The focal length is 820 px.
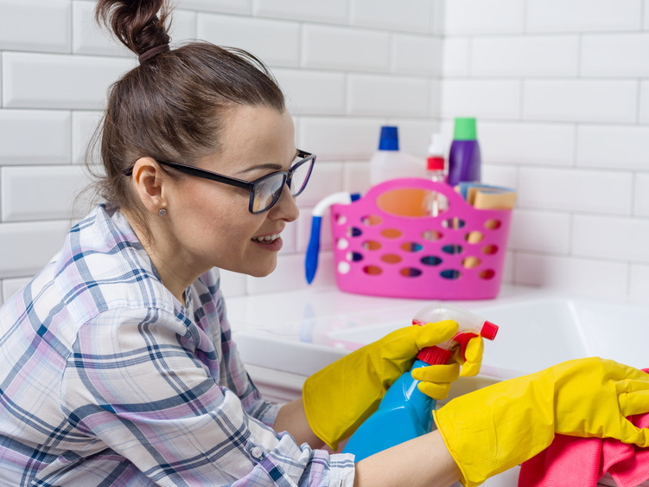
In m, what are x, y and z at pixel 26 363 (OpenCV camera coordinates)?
(-0.32, 0.13, 0.88)

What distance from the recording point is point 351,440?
1.05 meters

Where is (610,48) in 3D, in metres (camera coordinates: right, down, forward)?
(0.56, -0.38, 1.60)

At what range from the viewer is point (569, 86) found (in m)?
1.66

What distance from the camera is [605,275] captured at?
5.41ft

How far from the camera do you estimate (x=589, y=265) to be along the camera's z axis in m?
1.67

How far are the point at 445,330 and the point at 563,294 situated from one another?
736mm

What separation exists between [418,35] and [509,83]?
0.23 m

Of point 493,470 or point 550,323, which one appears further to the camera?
point 550,323

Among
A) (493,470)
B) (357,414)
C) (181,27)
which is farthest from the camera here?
(181,27)

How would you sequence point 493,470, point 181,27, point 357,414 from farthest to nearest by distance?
point 181,27
point 357,414
point 493,470

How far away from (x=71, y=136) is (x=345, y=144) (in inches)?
23.1

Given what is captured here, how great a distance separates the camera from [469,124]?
5.39 ft

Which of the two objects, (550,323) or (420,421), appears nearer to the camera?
(420,421)

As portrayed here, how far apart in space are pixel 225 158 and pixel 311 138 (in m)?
0.72

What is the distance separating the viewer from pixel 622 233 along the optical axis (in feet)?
5.30

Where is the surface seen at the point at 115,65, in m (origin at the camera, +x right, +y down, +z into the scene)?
(-0.34, -0.29, 1.34)

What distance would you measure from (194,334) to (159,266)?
0.10 meters

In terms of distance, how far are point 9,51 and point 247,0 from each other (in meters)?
0.45

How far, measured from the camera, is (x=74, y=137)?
4.29 feet

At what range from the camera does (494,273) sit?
1580mm

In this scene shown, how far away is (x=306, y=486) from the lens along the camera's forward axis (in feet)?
2.89

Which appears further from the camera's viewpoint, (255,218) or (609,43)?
(609,43)
